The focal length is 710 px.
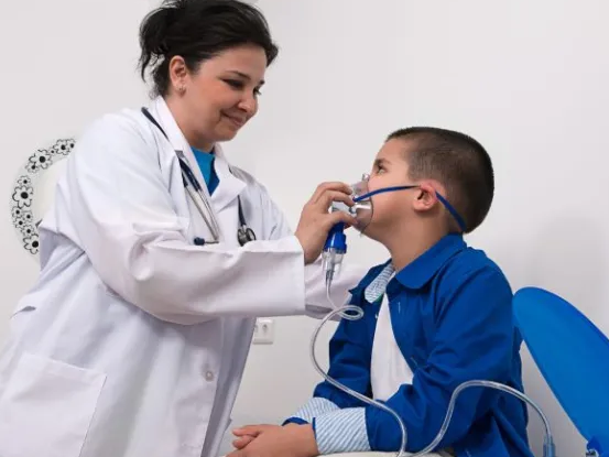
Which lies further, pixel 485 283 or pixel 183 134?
pixel 183 134

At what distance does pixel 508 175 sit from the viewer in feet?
5.03

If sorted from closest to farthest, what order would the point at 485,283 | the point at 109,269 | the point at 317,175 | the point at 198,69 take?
the point at 485,283 < the point at 109,269 < the point at 198,69 < the point at 317,175

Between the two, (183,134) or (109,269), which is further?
(183,134)

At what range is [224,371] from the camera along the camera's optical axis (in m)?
1.53

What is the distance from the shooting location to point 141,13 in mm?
3334

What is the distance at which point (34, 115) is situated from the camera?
3.00 metres

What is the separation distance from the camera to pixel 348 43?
7.33ft

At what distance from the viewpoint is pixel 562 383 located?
0.88 m

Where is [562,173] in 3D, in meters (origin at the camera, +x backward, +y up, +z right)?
(-1.40, 0.11, 0.51)

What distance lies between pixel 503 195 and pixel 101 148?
0.85 m

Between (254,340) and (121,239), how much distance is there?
4.38 ft

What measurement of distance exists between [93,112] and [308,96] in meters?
1.16

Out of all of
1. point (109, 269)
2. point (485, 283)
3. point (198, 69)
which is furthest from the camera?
point (198, 69)

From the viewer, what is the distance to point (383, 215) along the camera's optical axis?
4.25 ft

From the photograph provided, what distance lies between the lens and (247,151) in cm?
287

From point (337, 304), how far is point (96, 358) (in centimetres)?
50

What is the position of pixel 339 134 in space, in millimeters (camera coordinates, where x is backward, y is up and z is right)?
(-2207, 290, 109)

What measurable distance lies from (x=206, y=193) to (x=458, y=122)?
0.62m

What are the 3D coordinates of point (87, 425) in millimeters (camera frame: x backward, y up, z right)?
(-1335, -372, -409)

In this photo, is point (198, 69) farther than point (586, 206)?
Yes

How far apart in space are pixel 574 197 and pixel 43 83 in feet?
7.87

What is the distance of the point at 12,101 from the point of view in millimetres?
2963
